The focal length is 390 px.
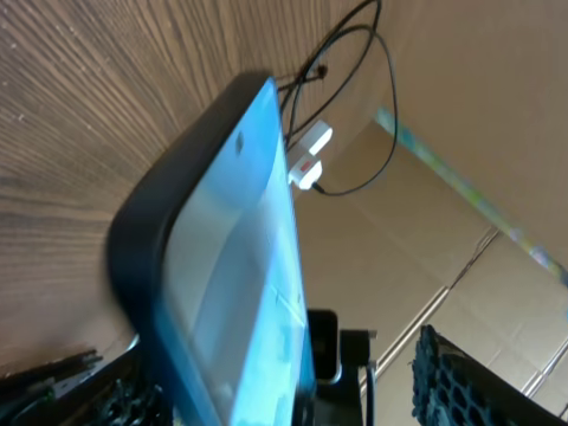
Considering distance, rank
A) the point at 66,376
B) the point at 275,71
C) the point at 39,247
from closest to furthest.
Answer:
1. the point at 39,247
2. the point at 275,71
3. the point at 66,376

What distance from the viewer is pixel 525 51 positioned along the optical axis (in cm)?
55.2

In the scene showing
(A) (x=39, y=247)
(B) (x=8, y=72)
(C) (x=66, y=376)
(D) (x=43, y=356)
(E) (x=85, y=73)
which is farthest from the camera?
(C) (x=66, y=376)

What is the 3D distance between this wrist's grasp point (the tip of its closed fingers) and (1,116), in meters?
0.18

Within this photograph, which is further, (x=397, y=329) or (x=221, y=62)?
(x=397, y=329)

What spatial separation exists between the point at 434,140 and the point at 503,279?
40.7 cm

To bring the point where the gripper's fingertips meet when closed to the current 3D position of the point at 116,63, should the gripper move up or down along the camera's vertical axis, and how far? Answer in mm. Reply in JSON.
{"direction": "up", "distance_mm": 116}

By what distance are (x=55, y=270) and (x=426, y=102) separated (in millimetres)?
771

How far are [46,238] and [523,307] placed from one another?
1058 millimetres

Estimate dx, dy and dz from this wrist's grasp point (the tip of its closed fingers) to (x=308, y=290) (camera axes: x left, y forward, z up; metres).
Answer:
(-0.058, 0.871, -0.161)

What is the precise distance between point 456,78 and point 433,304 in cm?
55.0

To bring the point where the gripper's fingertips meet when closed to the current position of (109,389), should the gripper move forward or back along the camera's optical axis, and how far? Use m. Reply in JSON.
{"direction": "back", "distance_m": 0.028}

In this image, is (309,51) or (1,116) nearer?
(1,116)

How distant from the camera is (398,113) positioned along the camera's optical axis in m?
0.95

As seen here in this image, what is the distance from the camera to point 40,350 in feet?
1.37

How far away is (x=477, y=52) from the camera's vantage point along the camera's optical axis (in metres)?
0.62

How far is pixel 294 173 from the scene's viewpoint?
590 millimetres

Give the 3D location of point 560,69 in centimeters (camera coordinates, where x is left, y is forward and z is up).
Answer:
(-40.1, 53.4, 20.9)

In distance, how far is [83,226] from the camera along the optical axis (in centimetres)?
30.7

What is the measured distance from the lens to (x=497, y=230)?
0.99m

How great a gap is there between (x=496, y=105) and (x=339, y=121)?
28.9 centimetres

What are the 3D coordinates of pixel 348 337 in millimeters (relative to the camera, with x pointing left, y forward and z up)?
(-40, 233, -76)

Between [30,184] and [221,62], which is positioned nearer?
[30,184]

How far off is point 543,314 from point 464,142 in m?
0.50

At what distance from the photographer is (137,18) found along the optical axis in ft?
0.66

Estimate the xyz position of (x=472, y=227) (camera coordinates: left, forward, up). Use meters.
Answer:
(-0.500, 0.991, -0.039)

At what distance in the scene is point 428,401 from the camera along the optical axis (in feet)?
0.29
